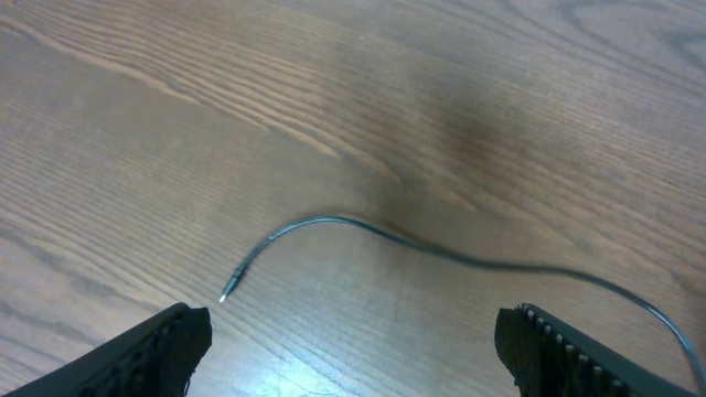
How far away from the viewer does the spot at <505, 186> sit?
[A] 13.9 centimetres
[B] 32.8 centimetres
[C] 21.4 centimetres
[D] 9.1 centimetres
[B] 32.8 centimetres
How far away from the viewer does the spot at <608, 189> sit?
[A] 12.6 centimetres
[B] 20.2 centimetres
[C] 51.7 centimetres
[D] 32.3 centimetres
[D] 32.3 centimetres
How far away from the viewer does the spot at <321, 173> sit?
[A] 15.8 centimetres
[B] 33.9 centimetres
[B] 33.9 centimetres
